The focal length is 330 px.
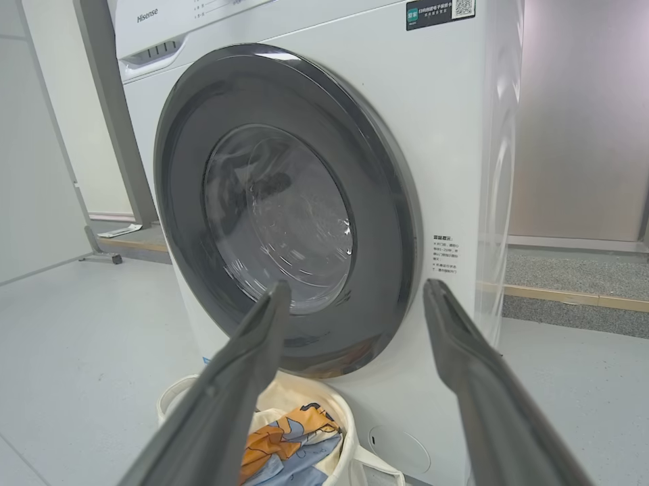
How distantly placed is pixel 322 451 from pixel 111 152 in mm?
2402

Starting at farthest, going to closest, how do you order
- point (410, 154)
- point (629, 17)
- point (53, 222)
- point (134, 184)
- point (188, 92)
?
point (134, 184) > point (53, 222) > point (629, 17) > point (188, 92) > point (410, 154)

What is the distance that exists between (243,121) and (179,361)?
0.884m

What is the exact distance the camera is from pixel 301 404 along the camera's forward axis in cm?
60.2

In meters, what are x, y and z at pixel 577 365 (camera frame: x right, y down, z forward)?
(0.665, 0.325, 0.798)

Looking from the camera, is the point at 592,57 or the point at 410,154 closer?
the point at 410,154

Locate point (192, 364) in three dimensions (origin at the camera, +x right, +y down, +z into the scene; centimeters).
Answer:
(-40.6, 37.7, 106.7)

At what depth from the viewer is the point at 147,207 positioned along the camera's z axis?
2360 mm

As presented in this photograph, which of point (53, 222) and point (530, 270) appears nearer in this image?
point (530, 270)

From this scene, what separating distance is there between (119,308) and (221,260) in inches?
45.48

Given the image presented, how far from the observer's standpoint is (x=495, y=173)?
16.64 inches

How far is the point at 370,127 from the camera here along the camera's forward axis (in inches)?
14.06

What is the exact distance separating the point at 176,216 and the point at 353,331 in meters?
0.384

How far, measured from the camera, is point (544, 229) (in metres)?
1.153

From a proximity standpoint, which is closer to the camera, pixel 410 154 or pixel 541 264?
pixel 410 154

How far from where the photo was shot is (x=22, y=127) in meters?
1.733

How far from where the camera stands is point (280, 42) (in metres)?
0.426

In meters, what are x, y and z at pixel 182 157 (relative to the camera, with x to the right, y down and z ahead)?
(-0.236, -0.143, 0.579)

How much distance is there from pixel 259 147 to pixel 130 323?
117.1 cm

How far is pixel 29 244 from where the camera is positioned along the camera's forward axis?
1858mm

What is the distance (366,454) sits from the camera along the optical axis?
46.8 centimetres

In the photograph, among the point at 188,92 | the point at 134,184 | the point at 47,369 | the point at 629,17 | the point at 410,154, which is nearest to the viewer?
the point at 410,154

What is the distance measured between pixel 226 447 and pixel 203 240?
0.621 metres
